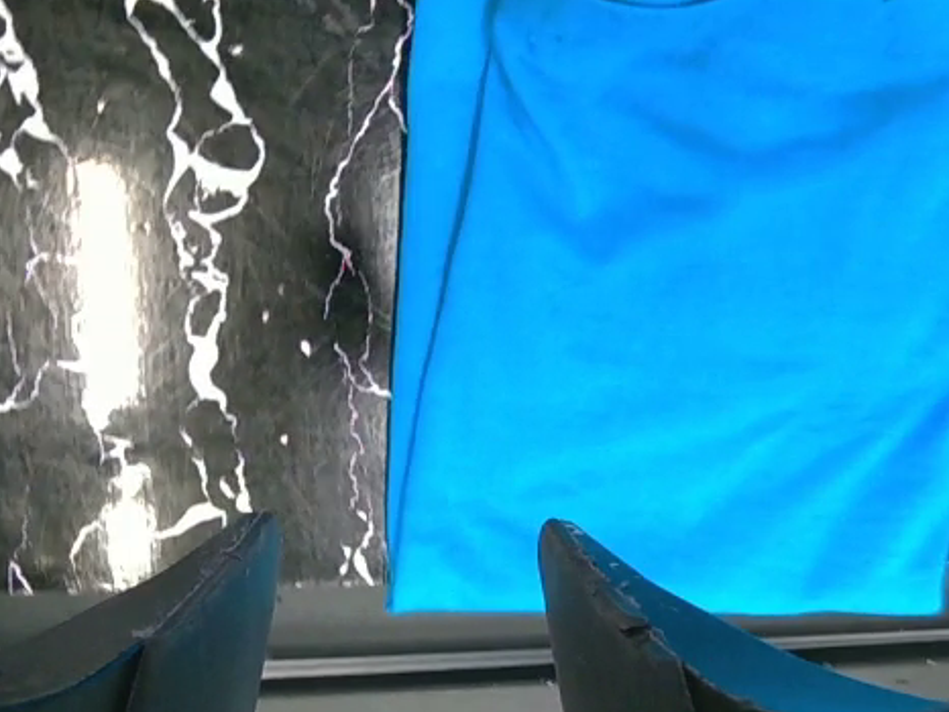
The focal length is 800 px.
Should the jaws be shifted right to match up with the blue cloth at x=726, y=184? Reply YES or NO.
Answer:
YES
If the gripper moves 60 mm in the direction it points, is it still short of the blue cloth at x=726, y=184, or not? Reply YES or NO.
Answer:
YES
